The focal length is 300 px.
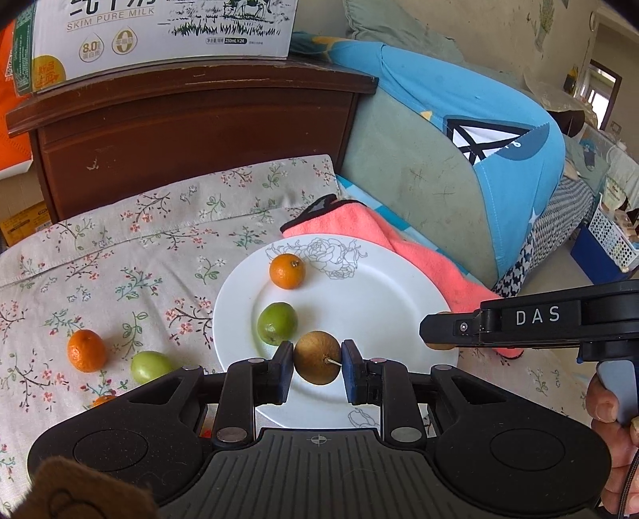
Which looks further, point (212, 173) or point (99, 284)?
point (212, 173)

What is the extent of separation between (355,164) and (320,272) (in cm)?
27.7

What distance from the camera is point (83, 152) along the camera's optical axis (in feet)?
0.741

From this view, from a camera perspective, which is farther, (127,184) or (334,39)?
(334,39)

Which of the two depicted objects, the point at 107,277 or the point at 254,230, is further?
the point at 254,230

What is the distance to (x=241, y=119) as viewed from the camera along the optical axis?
0.323 meters

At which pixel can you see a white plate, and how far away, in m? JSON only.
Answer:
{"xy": [383, 303], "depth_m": 0.267}

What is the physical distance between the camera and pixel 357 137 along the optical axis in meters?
0.454

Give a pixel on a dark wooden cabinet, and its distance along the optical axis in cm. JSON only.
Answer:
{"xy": [192, 131], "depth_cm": 29.6}

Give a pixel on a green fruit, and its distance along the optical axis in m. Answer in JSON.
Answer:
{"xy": [276, 323], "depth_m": 0.207}

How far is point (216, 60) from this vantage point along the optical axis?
0.899ft

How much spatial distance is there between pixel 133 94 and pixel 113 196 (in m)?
0.127

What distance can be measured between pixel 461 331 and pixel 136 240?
0.322 meters

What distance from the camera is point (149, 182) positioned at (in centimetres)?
30.4

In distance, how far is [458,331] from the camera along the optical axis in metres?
0.157

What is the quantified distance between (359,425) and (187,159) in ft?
1.097

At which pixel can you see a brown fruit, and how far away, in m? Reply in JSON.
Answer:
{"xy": [316, 356], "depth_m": 0.136}

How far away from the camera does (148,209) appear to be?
284mm

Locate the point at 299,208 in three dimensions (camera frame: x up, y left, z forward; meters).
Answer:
(0.091, 0.029, 0.394)

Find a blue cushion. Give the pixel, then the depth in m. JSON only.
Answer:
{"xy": [479, 119], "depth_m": 0.283}

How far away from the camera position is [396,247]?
0.316m

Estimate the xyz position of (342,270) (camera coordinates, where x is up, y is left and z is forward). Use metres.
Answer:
(0.005, -0.021, 0.289)
